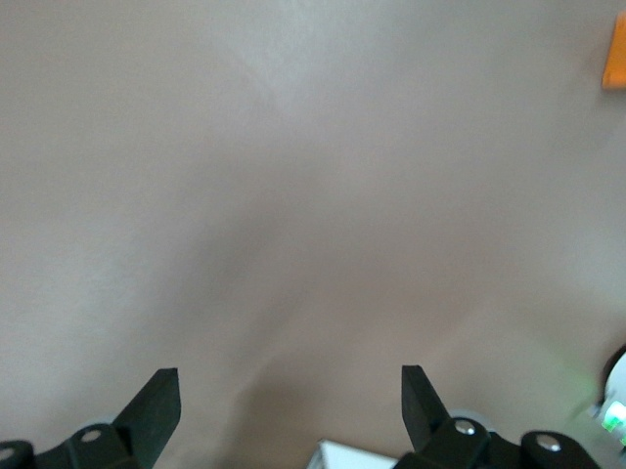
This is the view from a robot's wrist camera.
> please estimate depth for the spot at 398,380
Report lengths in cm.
Approximately 53.3 cm
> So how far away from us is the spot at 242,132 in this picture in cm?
Approximately 41.2 cm
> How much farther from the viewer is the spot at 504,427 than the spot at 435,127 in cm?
Approximately 15.1 cm
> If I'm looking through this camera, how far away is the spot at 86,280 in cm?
Approximately 43.8 cm
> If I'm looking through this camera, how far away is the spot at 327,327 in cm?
Approximately 49.5 cm
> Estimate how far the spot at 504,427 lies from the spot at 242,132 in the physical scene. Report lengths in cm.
Approximately 58.4 cm
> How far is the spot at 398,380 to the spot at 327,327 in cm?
Approximately 13.8 cm
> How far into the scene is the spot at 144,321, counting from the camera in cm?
Approximately 46.2 cm
